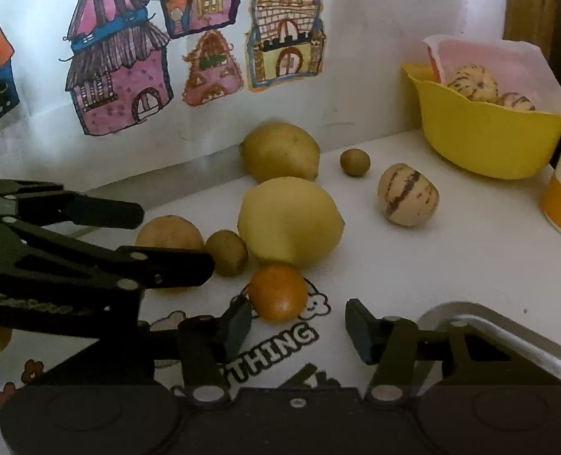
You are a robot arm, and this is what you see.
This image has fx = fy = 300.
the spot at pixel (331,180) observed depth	27.8 cm
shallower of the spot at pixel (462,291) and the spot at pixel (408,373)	the spot at pixel (408,373)
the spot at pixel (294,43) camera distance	22.7 cm
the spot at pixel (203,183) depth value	26.5 cm
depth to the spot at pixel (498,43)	22.9 cm
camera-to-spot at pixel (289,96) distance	25.7 cm
